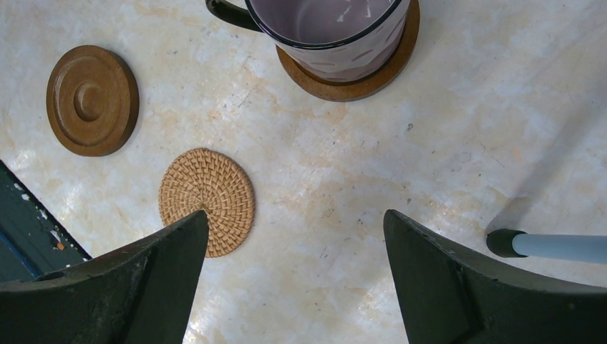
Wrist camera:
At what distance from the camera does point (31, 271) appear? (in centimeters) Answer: 34.6 cm
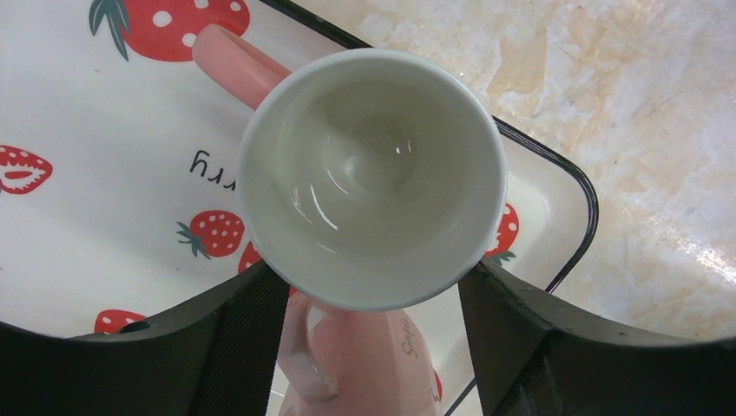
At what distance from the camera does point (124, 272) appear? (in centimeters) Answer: 24.7 cm
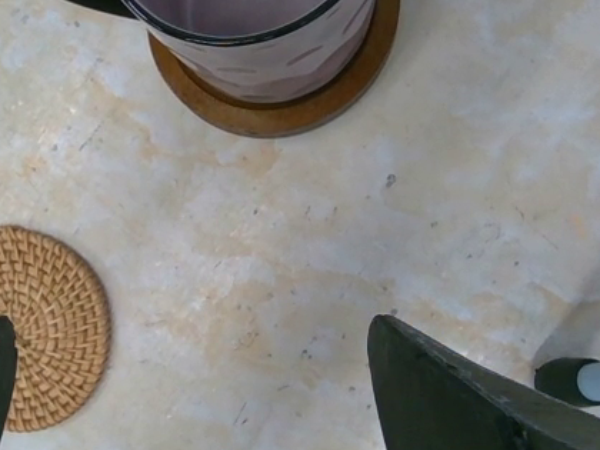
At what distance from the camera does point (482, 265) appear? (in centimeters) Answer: 26.8 cm
